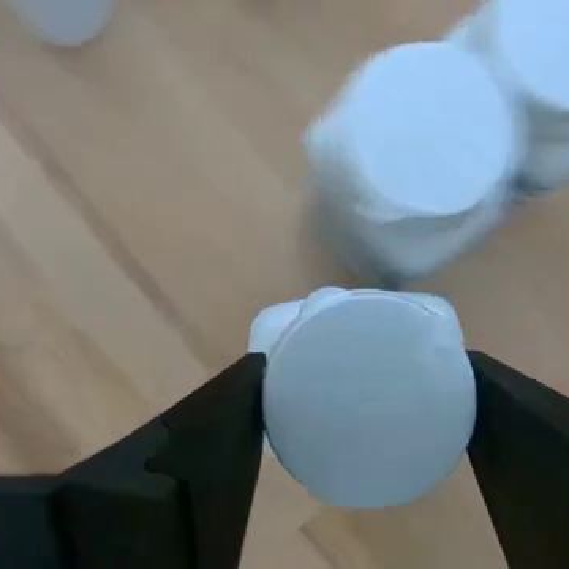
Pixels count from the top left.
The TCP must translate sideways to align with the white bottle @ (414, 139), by 9 millimetres right.
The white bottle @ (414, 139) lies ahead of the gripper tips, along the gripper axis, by 12 millimetres.
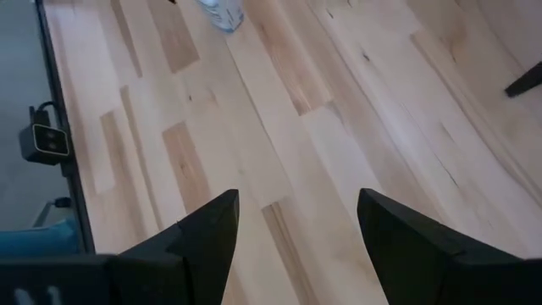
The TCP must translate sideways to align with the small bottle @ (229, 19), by 73 millimetres left.
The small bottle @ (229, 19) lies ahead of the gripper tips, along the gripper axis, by 308 millimetres.
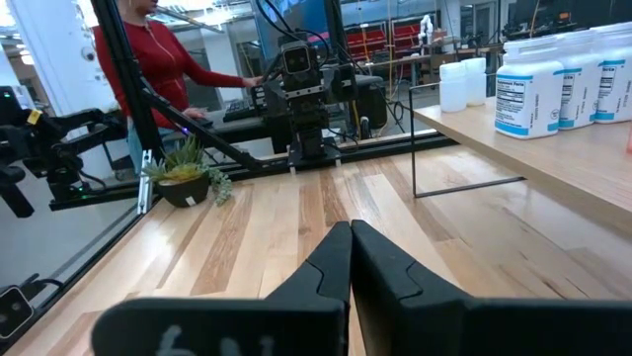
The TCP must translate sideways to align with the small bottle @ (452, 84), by 162 millimetres right.
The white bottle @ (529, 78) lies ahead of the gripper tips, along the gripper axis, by 193 millimetres.
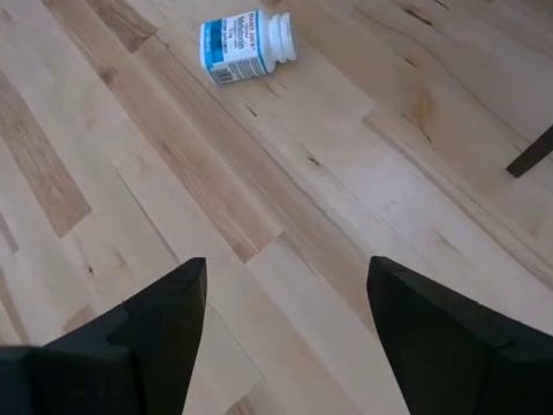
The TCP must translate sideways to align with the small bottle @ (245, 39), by 20 millimetres left.
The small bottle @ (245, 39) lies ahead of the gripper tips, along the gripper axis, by 260 millimetres.
